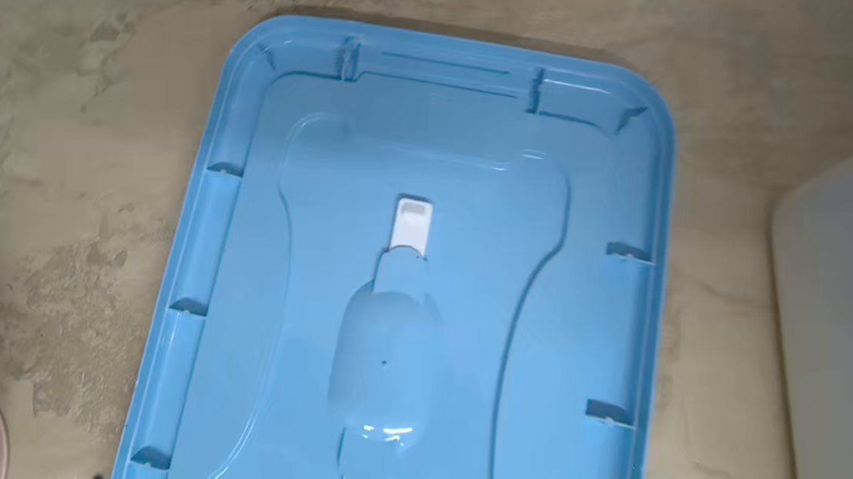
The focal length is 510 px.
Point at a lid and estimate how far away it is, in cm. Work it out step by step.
Location: (383, 436)
Endpoints: (147, 347), (648, 415)
Size in the image = sqrt((648 - 147)**2 + (415 - 347)**2) = 506 px
Real size ~ 25.4 cm
Depth = focal length * real size / size in the image = 510 * 25.4 / 506 = 25.6 cm
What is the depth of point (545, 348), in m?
0.257
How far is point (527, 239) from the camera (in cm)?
26.9
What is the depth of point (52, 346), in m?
0.294
